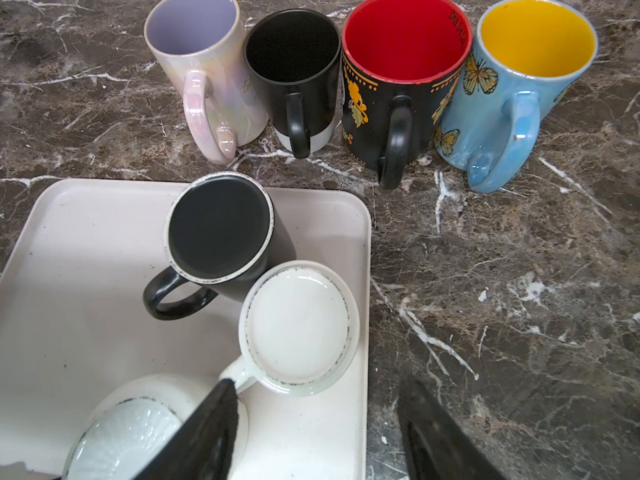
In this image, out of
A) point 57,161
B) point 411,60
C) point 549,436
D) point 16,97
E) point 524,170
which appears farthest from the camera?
point 16,97

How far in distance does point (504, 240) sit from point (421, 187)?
3.73 inches

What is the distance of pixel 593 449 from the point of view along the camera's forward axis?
0.21m

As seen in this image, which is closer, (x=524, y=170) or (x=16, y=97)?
(x=524, y=170)

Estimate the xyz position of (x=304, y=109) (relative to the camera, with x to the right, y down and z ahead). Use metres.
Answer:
(-0.014, -0.106, 0.232)

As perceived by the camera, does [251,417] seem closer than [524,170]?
Yes

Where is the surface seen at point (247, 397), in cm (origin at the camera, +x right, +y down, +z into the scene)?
(-6.4, 13.0, 23.8)

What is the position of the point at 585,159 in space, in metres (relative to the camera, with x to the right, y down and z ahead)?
(0.290, -0.083, 0.293)

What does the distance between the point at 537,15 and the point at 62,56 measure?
60.9 centimetres

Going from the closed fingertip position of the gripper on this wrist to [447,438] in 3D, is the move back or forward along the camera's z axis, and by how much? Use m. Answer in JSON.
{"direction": "back", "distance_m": 0.029}

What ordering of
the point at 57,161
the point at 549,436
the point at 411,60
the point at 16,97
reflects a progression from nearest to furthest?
1. the point at 549,436
2. the point at 411,60
3. the point at 57,161
4. the point at 16,97

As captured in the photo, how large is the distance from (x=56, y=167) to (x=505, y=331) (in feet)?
1.76

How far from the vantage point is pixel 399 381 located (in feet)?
0.78

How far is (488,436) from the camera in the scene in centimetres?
22.0

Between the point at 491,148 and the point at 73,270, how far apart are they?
441 mm

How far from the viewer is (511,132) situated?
0.20m

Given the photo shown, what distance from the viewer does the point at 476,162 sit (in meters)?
0.27

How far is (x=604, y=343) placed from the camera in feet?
0.77

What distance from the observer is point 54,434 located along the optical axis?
0.24 m

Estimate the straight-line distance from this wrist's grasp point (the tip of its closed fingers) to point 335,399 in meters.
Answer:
0.16

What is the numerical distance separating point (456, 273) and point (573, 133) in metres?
0.21

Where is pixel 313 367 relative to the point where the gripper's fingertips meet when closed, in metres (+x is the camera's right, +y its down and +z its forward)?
(-0.003, 0.025, 0.073)

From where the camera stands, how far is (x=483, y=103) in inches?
8.67

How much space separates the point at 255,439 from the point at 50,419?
0.19m

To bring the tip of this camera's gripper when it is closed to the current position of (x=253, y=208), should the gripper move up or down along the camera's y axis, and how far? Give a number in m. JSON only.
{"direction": "up", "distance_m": 0.071}

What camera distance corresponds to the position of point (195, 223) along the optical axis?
0.19 metres
